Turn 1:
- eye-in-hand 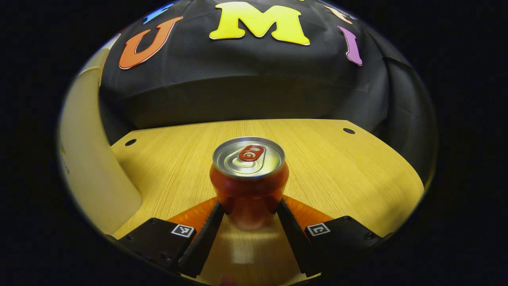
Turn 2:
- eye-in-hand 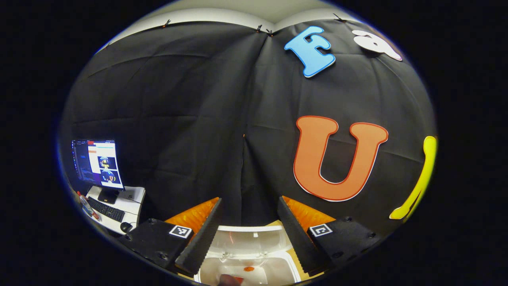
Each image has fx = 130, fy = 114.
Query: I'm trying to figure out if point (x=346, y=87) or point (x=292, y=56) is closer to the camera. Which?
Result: point (x=346, y=87)
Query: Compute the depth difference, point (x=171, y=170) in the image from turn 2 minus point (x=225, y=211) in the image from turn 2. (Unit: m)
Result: -0.106 m
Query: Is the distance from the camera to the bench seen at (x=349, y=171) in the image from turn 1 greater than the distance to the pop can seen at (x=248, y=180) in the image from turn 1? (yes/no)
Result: yes
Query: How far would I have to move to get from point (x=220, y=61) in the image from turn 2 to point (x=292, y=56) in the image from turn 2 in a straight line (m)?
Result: 0.362 m
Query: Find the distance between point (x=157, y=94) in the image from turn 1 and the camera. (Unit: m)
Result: 0.315 m
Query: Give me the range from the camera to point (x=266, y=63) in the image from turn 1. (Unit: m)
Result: 0.324 m
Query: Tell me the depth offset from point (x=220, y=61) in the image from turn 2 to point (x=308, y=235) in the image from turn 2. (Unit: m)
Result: -0.438 m
